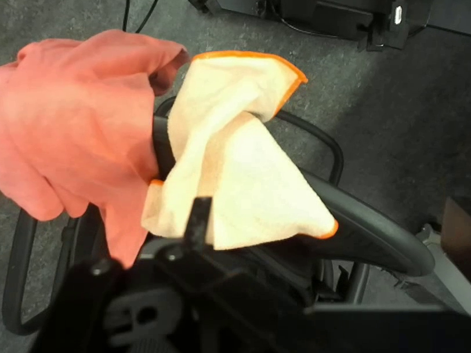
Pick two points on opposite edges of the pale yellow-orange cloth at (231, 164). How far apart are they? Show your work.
Real size: about 16.8 cm
Edges: (219, 52), (241, 246)
Size in pixels = sqrt((241 - 219)^2 + (246 - 52)^2) = 195 px
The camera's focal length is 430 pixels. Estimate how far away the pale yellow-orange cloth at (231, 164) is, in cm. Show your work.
Distance = focal length * real size / size in pixels = 430 * 16.8 / 195 = 37.0 cm
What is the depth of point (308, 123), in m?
1.293
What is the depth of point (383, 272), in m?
1.341
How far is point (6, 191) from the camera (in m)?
0.451
